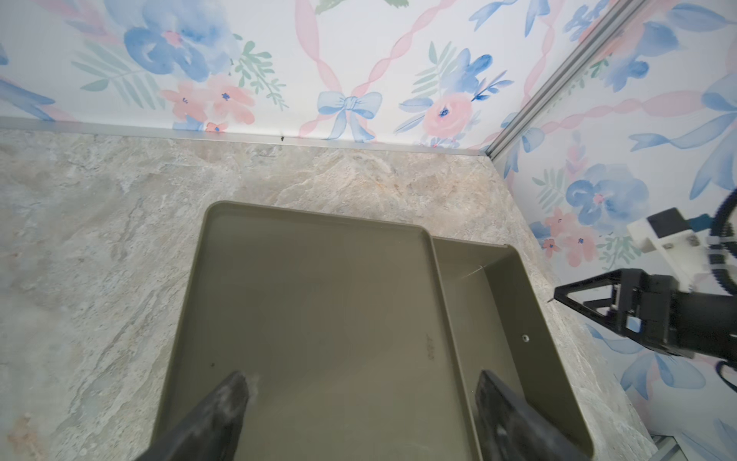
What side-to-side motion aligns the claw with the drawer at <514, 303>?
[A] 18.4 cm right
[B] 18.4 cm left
A
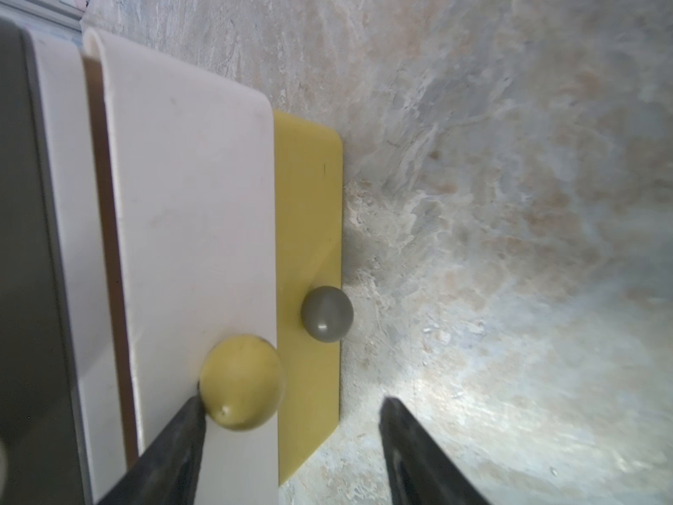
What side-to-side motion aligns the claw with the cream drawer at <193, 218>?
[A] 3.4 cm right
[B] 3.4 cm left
B
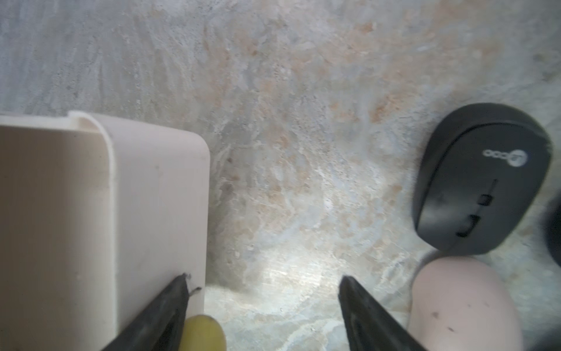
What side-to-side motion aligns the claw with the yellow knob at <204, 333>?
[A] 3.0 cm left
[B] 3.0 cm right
A
